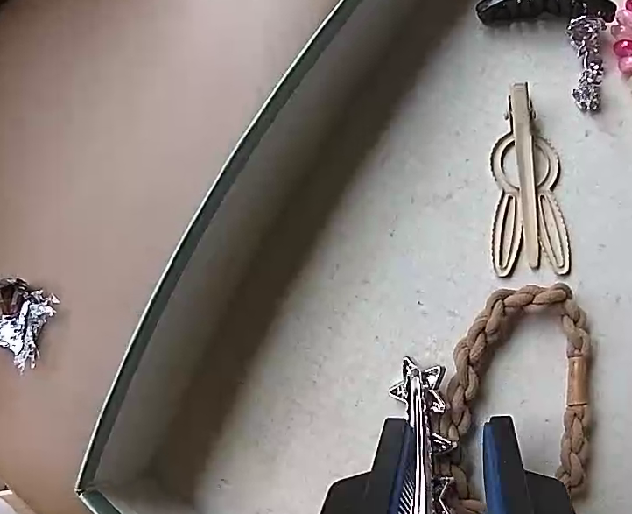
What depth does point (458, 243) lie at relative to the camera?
146mm

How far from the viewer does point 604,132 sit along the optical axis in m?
0.141

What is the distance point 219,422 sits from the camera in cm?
15.5

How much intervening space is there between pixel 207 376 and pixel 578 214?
0.117 m

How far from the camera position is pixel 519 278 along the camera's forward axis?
0.140 meters

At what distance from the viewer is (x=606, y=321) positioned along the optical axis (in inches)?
5.11

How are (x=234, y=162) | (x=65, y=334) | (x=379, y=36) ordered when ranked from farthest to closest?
(x=65, y=334), (x=379, y=36), (x=234, y=162)

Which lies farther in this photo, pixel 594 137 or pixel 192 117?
pixel 192 117

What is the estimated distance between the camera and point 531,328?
13.5cm

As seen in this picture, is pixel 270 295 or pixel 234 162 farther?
pixel 270 295

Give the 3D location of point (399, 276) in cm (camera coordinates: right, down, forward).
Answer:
(2.3, 0.5, 14.9)

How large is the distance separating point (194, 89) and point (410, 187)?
0.765ft

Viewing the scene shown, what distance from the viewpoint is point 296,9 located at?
13.20 inches

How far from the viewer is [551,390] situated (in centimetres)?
13.0

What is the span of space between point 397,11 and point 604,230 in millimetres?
91

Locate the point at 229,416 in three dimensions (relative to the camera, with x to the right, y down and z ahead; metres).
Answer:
(-0.027, 0.046, 0.154)

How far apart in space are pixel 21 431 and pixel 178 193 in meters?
0.195

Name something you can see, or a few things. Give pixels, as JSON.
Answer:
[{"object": "braided tan hair tie", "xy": [524, 390]}, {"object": "silver star hair clip", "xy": [424, 468]}]
